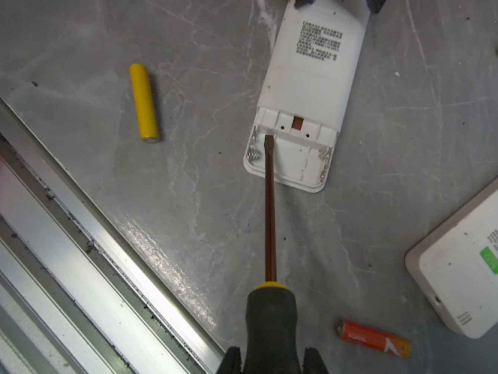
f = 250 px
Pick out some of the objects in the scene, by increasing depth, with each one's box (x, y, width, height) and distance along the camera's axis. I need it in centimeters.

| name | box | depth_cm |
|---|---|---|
| orange battery | [336, 320, 75, 38] | 14.6 |
| yellow battery | [130, 64, 30, 79] | 15.5 |

